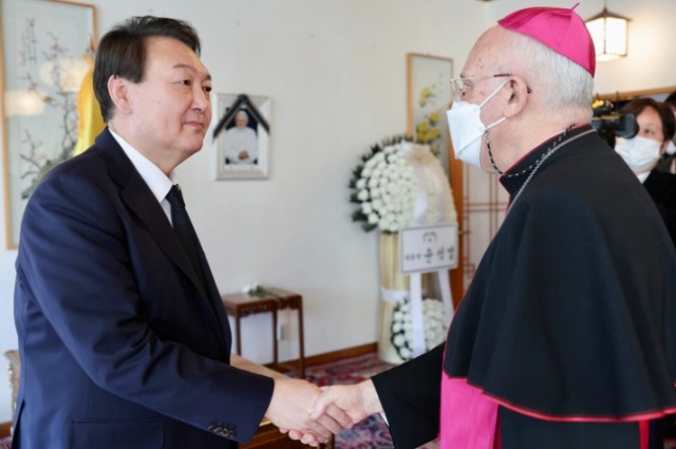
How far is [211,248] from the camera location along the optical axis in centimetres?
439

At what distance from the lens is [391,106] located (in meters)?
5.30

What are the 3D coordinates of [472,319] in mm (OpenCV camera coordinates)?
(258, 182, 1223)

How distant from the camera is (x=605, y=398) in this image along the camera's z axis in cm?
107

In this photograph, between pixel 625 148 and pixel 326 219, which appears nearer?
pixel 625 148

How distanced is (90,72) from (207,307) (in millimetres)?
2201

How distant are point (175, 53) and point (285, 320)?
3483 millimetres

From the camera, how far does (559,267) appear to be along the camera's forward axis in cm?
108

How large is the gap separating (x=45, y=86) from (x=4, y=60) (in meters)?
0.24

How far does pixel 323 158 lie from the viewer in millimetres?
4910

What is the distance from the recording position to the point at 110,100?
58.4 inches

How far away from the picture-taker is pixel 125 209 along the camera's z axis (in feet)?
4.33

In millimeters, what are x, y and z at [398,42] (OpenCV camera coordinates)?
(506, -1512, 5305)

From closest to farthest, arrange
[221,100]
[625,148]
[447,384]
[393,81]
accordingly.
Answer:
1. [447,384]
2. [625,148]
3. [221,100]
4. [393,81]

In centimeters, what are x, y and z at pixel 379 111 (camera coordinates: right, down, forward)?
(34, -93, 523)

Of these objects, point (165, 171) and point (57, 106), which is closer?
point (165, 171)

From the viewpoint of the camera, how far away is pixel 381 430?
3.77 meters

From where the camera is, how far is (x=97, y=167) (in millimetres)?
1341

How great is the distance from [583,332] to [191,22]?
3732 mm

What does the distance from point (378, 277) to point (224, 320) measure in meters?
3.89

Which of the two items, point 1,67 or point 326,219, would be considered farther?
point 326,219

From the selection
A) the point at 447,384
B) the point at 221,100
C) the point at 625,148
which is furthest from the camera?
the point at 221,100

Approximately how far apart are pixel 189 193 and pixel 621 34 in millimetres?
3402
